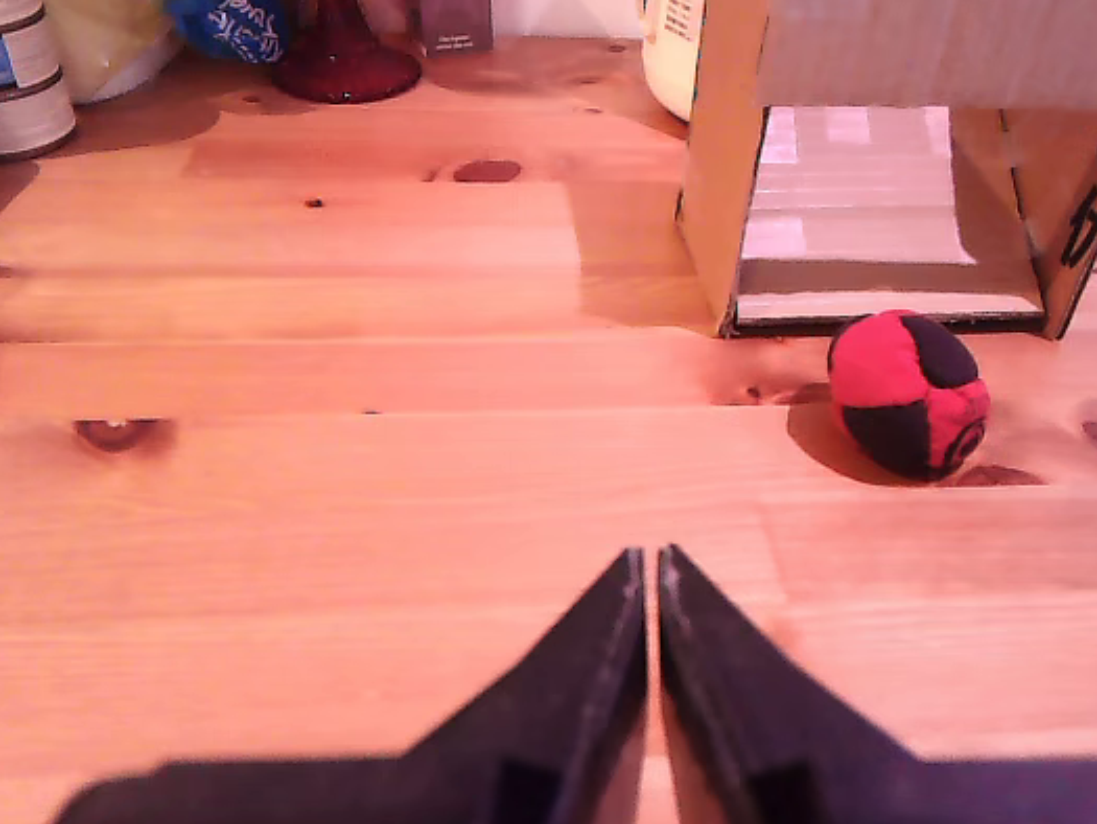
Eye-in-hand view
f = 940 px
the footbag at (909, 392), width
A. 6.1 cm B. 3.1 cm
A
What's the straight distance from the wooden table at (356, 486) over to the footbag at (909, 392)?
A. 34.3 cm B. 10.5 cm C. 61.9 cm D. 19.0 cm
D
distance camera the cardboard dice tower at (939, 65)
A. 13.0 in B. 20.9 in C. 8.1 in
A
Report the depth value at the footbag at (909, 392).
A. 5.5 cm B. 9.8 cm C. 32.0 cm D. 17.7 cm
C
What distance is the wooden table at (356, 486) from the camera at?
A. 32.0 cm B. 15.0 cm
A
